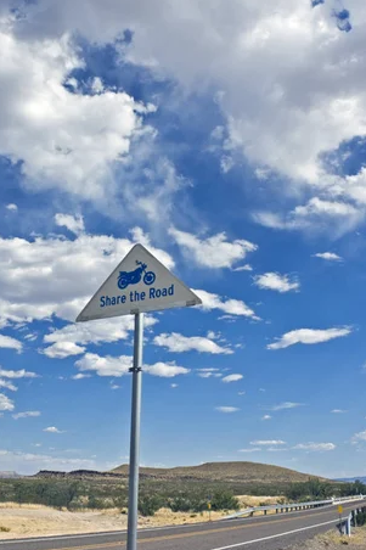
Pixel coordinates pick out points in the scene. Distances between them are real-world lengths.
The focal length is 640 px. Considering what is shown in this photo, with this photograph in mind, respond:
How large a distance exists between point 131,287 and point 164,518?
1472 inches

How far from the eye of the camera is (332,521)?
39.1 m

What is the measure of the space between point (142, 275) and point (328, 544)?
22586 millimetres

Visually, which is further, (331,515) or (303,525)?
(331,515)

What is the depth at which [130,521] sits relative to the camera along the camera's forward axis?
5270 millimetres

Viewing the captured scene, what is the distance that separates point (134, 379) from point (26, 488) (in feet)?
153

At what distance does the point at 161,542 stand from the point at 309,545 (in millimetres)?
5437

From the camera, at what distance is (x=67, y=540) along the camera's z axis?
2260 cm

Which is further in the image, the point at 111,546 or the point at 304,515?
the point at 304,515

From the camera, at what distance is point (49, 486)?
4708 centimetres

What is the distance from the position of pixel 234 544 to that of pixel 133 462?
20.3 m

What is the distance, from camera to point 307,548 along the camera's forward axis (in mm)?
22865

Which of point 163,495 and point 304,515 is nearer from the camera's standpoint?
point 304,515

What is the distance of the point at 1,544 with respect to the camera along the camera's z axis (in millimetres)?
20086

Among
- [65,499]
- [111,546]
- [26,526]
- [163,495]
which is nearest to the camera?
[111,546]

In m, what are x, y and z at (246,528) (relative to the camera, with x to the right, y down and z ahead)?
(3.13, 12.59, 32.17)

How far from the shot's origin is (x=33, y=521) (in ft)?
105

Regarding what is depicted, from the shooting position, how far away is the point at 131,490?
5.30 metres

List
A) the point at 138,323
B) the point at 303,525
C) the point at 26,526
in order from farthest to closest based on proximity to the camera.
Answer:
the point at 303,525 > the point at 26,526 > the point at 138,323

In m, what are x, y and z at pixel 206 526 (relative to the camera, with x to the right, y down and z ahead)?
(1.18, 12.94, 33.37)

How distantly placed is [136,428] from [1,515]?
3205 cm

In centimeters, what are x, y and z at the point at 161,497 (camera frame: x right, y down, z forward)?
(-187, 1882, 5472)

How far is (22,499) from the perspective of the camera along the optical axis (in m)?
44.0
